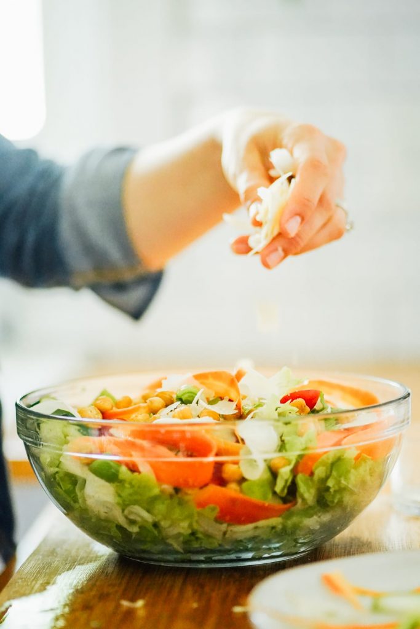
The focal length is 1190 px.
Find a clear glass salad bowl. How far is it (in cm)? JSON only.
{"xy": [214, 460], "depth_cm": 72.3}
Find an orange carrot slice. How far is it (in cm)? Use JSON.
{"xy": [157, 457], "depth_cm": 72.4}
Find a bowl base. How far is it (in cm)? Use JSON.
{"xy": [220, 561], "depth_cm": 75.6}
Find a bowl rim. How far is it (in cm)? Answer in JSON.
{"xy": [198, 424], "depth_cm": 71.8}
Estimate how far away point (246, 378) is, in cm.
84.1
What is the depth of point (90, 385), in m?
0.901
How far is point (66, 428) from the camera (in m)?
0.748
